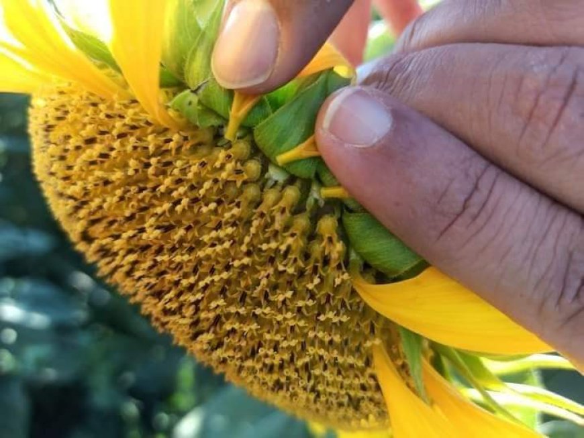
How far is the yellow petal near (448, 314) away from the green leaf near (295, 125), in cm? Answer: 4.5 cm.
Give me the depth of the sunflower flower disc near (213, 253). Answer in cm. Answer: 25.2 cm.
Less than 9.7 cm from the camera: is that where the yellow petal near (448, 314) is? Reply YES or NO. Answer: NO.
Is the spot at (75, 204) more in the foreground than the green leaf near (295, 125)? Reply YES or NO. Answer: NO.
